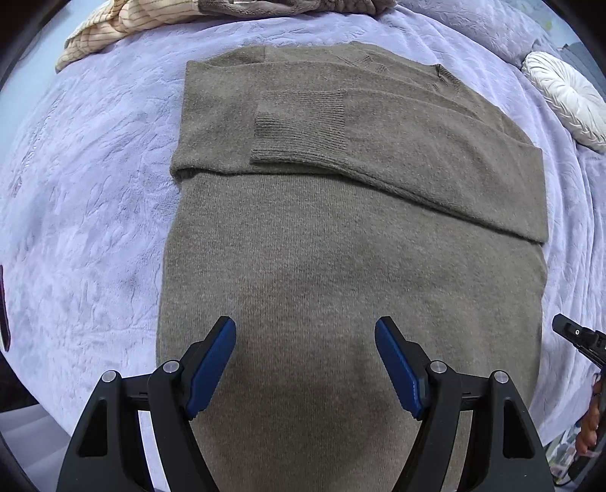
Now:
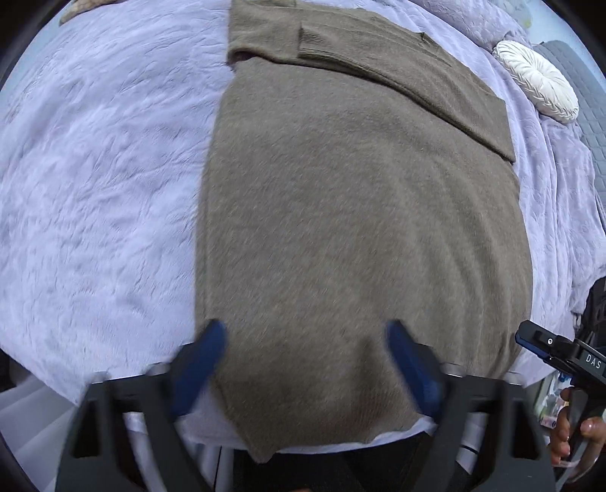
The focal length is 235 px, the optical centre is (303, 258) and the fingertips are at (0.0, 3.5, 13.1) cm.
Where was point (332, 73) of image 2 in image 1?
[296, 181]
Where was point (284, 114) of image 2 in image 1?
[223, 280]
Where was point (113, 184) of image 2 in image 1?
[97, 331]
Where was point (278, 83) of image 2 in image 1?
[222, 219]
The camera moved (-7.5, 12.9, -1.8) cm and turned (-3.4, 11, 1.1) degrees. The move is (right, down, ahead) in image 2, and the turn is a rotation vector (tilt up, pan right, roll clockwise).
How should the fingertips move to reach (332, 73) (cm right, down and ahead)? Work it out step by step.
Same point in image 1: (296, 181)
Lens distortion: too large to triangulate
Depth ≈ 19.2 cm
Right of the camera ≈ 3.0 cm
Down from the camera ≈ -19.9 cm
Offset = (right, down, depth) - fingertips = (3.0, -19.9, 19.2) - (0.0, 3.5, 13.1) = (3.0, -23.4, 6.1) cm
Between the fingers? no
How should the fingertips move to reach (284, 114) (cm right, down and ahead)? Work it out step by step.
Same point in image 1: (223, 280)
Lens distortion: too large to triangulate
Depth ≈ 16.8 cm
Right of the camera ≈ -1.6 cm
Down from the camera ≈ -12.0 cm
Offset = (right, down, depth) - fingertips = (-1.6, -12.0, 16.8) - (0.0, 3.5, 13.1) = (-1.6, -15.5, 3.7) cm
Between the fingers? no
